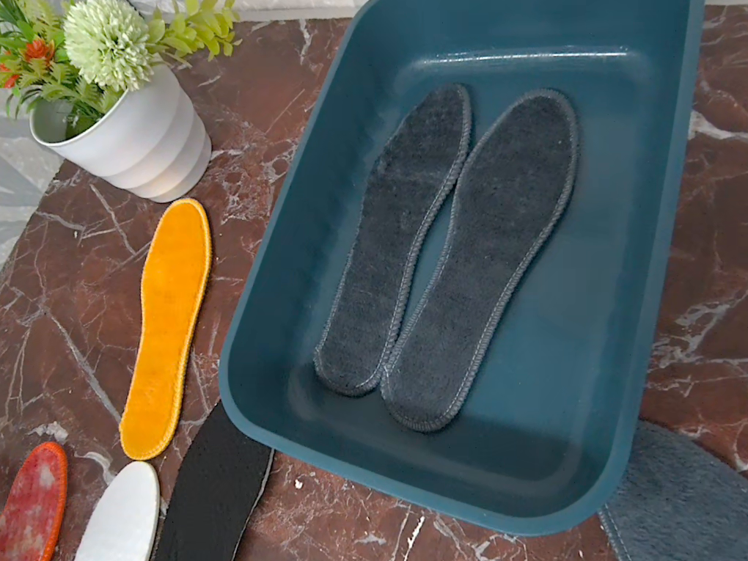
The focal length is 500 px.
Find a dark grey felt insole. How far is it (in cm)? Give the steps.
Position in the image: (424, 152)
Opposite edges: (332, 389), (449, 84)
Size in pixels = sqrt((449 - 332)**2 + (389 - 84)**2) = 327 px
True size ~ 25.4 cm
Distance = focal length * true size / size in pixels = 500 * 25.4 / 327 = 38.8 cm
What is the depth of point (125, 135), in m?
0.422
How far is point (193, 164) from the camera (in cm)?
49.5
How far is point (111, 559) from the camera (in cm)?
38.6
